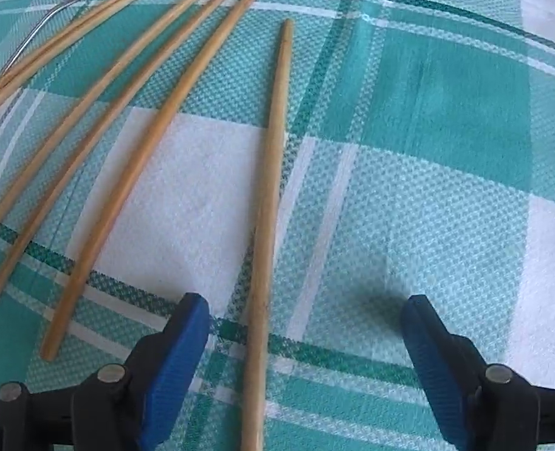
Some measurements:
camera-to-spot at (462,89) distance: 6 in
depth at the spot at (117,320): 5 in
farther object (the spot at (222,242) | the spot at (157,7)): The spot at (157,7)
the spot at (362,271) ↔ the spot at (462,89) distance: 4 in
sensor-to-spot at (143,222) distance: 6 in
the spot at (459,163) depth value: 5 in
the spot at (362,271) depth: 5 in
